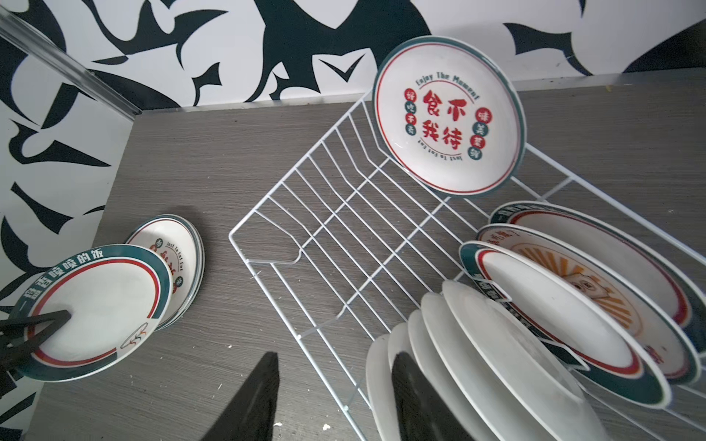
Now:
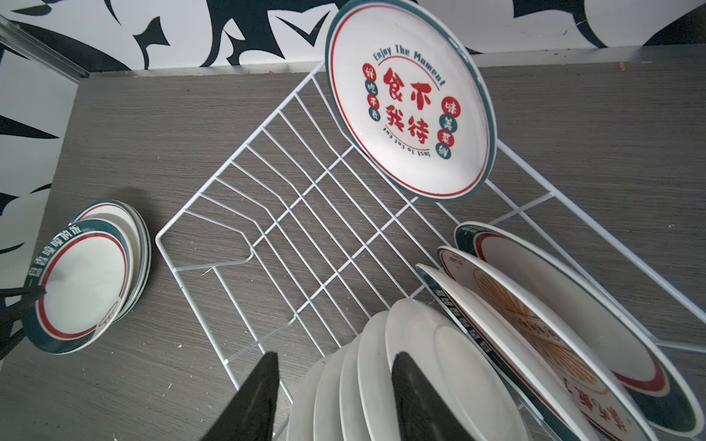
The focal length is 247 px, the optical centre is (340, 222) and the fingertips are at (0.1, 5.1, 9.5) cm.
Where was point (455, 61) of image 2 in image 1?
[491, 79]
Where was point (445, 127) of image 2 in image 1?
[477, 133]
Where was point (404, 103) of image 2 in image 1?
[441, 117]
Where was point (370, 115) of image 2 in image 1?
[406, 131]
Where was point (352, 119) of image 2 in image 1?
[390, 136]
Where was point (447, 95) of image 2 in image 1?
[480, 107]
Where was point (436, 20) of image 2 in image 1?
[477, 50]
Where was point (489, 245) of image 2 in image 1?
[526, 222]
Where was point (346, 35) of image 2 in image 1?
[395, 68]
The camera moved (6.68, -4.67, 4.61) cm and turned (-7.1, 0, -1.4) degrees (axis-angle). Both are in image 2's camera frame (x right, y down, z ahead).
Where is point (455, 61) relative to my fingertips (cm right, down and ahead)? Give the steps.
Match in image 1: (491, 79)
Lens distortion: small
Corrected for the turn = (491, 79) rotated by (7.1, 0, 1.4) degrees = (508, 39)
Shift in x = 508 − 455 = 53 px
Pixels from centre = 508 − 340 = 168 px
Depth = (focal length × move right − pixels from centre × move ahead) ÷ shift = (247 × 6.68 − 168 × 4.61) ÷ 53 = (1649.96 − 774.48) ÷ 53 = 875.48 ÷ 53 = 16.5 cm
Right of the camera ≈ 7.8 cm
Down from the camera ≈ -10.1 cm
Offset = (right, down, depth) − fingertips = (7.8, -10.1, 16.5) − (0.1, 5.1, 9.5) = (7.7, -15.2, 7.0) cm
Would the fingertips close on that exact spot? no
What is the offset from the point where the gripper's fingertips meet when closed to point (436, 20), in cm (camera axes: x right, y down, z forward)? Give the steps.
Match in image 1: (477, 50)
Lens distortion: small
Corrected for the turn = (477, 50) rotated by (7.1, 0, 1.4) degrees = (496, 4)
Shift in x = 496 − 436 = 60 px
Pixels from centre = 496 − 340 = 156 px
Depth = (focal length × move right − pixels from centre × move ahead) ÷ shift = (247 × 6.68 − 156 × 4.61) ÷ 60 = (1649.96 − 719.16) ÷ 60 = 930.8 ÷ 60 = 15.5 cm
Right of the camera ≈ 6.1 cm
Down from the camera ≈ -11.9 cm
Offset = (right, down, depth) − fingertips = (6.1, -11.9, 15.5) − (0.1, 5.1, 9.5) = (6.0, -17.0, 6.0) cm
Would the fingertips close on that exact spot? no
